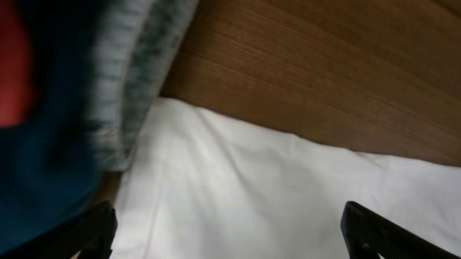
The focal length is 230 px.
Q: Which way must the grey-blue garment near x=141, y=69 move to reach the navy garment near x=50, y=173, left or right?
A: left
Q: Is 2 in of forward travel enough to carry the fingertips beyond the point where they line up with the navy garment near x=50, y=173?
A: yes
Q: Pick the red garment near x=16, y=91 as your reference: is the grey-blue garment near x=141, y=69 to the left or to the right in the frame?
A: right
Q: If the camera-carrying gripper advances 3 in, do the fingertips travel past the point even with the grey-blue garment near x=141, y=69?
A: no
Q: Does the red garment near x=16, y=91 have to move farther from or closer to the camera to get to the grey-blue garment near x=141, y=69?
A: farther
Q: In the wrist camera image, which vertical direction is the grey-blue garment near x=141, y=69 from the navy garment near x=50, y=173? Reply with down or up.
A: up
